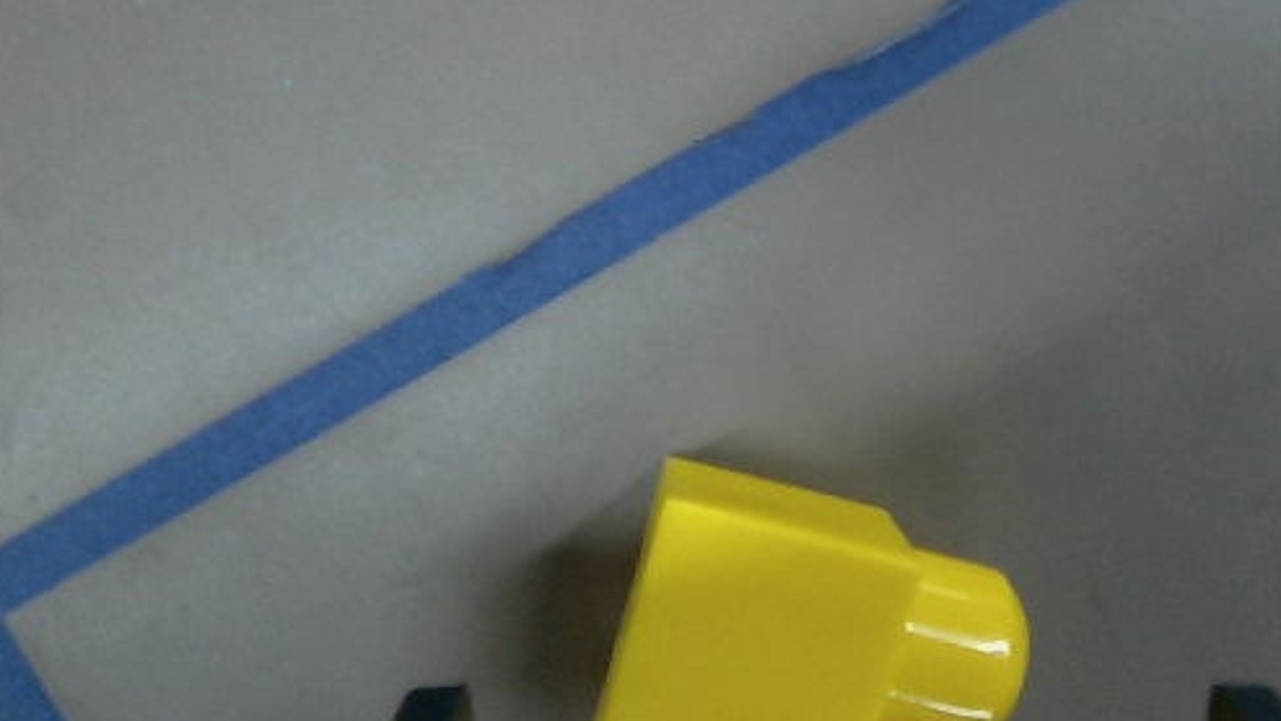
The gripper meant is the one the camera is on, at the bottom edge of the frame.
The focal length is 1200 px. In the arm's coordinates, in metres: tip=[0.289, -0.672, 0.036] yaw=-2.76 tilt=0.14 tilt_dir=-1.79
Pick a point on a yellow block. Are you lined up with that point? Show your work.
Yellow block: at (789, 709)
Spot straight below the gripper: (844, 690)
Offset right in the picture ≈ -0.007 m
Offset up in the picture ≈ -0.002 m
Picture right, in the arm's axes = (cos(yaw), sin(yaw)) = (cos(-2.76), sin(-2.76)) = (-0.928, -0.372)
Picture up, in the arm's axes = (-sin(yaw), cos(yaw)) = (0.372, -0.928)
Move = offset right · picture right + offset up · picture up = -0.007 · (-0.928, -0.372) + (-0.002) · (0.372, -0.928) = (0.006, 0.004) m
New position = tip + move = (0.289, -0.672) + (0.006, 0.004) = (0.295, -0.668) m
Distance to move = √(0.006² + 0.004²) = 0.007 m
Lined up (within 0.02 m)? 0.007 < 0.02, so yes
